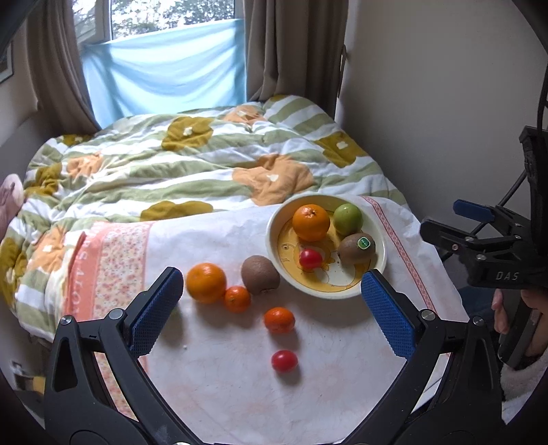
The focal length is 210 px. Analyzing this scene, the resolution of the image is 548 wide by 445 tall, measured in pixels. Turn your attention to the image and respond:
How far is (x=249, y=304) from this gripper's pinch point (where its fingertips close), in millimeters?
163

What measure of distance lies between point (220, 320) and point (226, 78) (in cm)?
142.0

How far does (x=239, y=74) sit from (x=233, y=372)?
58.75 inches

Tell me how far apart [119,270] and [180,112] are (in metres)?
1.293

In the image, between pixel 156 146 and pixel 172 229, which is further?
pixel 156 146

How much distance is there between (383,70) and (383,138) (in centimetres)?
38.2

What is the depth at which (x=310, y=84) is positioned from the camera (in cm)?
117.3

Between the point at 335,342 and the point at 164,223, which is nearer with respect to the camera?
the point at 335,342

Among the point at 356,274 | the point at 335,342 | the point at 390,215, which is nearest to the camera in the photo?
the point at 335,342

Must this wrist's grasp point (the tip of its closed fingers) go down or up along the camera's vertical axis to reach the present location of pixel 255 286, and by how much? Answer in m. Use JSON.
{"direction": "down", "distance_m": 0.066}

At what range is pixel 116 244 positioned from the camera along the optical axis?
31.6cm

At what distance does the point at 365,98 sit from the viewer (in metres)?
1.001

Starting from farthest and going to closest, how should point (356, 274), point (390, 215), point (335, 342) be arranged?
point (390, 215), point (356, 274), point (335, 342)

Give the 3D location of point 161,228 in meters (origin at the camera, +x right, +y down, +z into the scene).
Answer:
(-0.207, 0.036, 0.354)

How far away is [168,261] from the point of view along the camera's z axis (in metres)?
0.310

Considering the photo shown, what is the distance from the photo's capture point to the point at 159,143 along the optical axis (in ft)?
2.716

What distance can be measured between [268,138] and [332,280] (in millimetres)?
682

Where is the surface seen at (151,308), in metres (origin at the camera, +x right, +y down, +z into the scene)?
(-0.053, 0.043, 0.074)

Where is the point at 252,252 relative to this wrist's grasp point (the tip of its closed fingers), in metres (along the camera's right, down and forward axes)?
(-0.032, 0.035, 0.203)

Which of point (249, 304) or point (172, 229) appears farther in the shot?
point (172, 229)

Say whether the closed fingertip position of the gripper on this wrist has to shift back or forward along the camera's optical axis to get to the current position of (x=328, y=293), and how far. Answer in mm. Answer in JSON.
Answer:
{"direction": "forward", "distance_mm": 136}

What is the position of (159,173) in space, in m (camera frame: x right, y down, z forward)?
(-0.430, -0.140, 0.714)

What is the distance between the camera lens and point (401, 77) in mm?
707

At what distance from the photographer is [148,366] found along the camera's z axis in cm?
19.1

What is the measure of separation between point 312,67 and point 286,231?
3.945ft

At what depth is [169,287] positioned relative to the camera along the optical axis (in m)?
0.092

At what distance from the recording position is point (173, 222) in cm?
37.1
